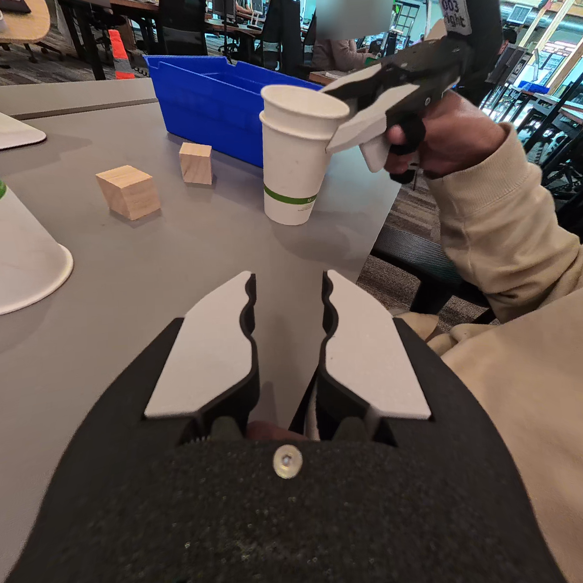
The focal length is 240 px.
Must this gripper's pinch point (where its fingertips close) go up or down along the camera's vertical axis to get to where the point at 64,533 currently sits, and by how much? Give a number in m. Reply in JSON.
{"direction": "down", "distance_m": 0.052}

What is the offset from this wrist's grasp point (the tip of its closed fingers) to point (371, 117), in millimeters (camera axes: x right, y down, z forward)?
(71, -142, 71)

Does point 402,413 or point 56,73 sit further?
point 56,73

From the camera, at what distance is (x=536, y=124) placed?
4311mm

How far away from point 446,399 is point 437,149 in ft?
0.970

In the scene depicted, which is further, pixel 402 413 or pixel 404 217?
pixel 404 217

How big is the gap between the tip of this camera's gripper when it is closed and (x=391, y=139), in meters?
0.190

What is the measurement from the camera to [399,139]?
0.766 feet

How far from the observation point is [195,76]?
1.178 feet

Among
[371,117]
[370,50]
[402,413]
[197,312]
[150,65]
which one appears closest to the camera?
[402,413]

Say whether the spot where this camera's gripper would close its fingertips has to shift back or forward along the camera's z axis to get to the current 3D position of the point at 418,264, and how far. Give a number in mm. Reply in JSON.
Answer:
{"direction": "forward", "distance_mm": 235}

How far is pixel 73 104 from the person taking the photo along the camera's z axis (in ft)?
1.529

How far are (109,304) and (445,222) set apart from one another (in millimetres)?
386

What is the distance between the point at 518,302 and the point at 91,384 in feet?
1.460

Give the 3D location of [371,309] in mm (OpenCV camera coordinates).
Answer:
(32, 7, 97)

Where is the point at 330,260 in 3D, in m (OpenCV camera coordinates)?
(0.045, -0.036, 0.287)

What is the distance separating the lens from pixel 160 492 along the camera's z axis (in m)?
0.045

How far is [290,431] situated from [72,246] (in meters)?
0.260

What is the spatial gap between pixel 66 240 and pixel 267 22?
147.71 inches

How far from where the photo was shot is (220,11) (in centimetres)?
254.9

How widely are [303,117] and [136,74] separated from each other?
181.27 inches

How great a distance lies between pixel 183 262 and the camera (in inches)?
9.69

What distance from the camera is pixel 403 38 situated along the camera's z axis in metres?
4.500

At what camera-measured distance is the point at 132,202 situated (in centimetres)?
26.4

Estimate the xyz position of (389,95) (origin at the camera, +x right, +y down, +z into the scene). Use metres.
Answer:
(0.089, -0.179, 0.223)

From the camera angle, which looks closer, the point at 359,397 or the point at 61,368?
the point at 359,397

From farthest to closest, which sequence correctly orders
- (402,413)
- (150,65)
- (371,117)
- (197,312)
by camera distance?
(150,65) → (371,117) → (197,312) → (402,413)
